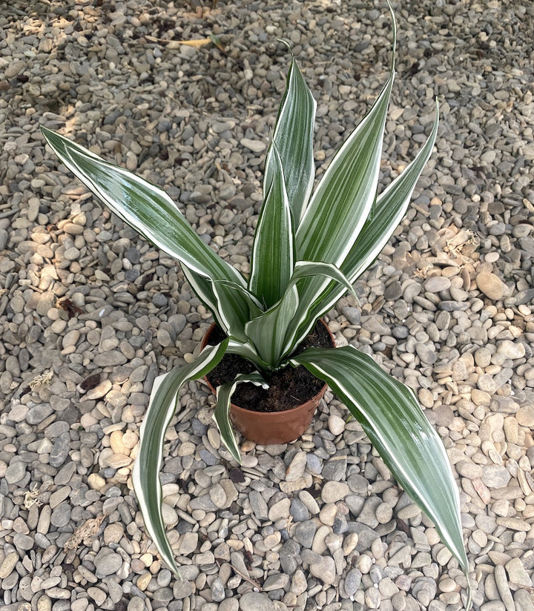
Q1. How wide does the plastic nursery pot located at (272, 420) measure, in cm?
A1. 11.2 cm.

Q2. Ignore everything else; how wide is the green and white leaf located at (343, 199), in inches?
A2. 1.9 in.

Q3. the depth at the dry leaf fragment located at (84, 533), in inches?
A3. 33.4 in.

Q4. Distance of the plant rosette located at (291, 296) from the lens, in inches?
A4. 27.5 in.

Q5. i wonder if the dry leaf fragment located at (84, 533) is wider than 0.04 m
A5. No.

